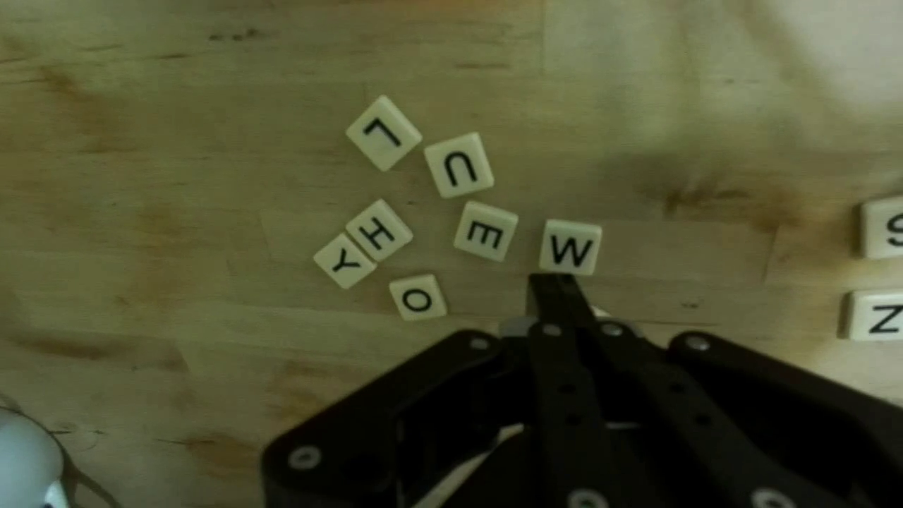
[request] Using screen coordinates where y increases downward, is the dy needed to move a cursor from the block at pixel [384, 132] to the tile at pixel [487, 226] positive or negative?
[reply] positive
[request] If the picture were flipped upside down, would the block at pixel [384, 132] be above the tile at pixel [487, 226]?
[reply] no
